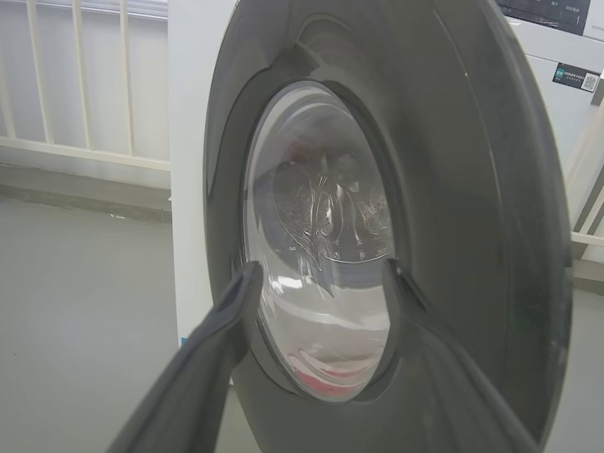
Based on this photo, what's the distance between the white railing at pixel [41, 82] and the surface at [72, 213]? around 0.54 metres
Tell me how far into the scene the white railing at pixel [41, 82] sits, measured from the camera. around 1.23 metres
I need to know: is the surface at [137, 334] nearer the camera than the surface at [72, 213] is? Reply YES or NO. YES
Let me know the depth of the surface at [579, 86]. around 0.38 metres
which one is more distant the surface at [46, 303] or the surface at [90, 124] the surface at [90, 124]
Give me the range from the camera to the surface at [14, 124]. around 1.32 metres
